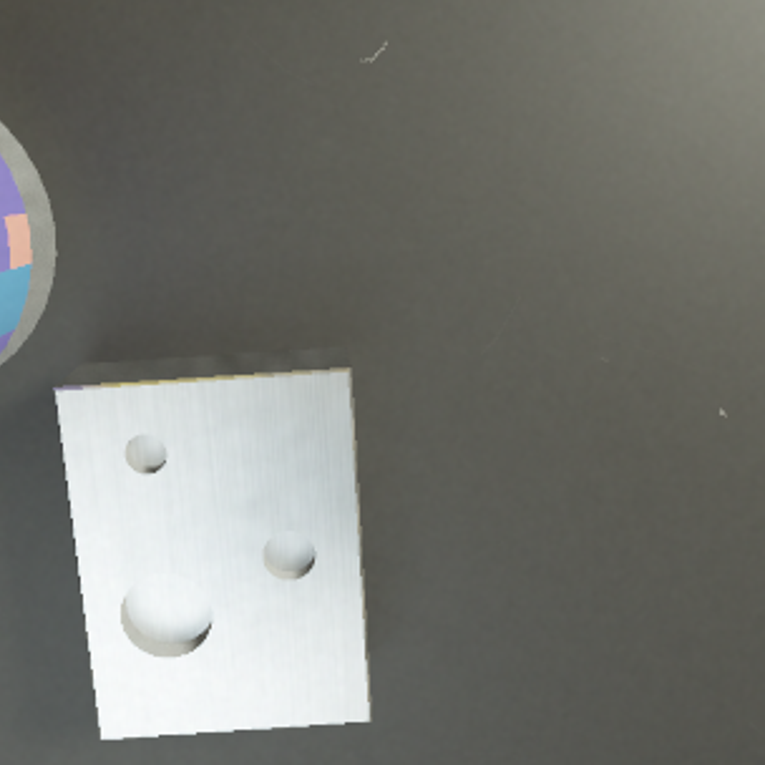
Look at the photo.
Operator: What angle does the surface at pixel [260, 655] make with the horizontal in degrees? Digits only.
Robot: 0
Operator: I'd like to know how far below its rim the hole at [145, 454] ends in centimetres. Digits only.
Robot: 0.4
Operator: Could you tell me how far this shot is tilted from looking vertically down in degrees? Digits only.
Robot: 13
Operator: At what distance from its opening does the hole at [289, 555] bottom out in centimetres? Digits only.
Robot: 0.4
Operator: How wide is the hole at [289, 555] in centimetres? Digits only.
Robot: 0.9
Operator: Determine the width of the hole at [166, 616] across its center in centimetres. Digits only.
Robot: 1.5
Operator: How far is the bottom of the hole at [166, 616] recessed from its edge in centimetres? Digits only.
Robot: 0.5
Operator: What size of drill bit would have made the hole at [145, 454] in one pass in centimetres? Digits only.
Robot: 0.7
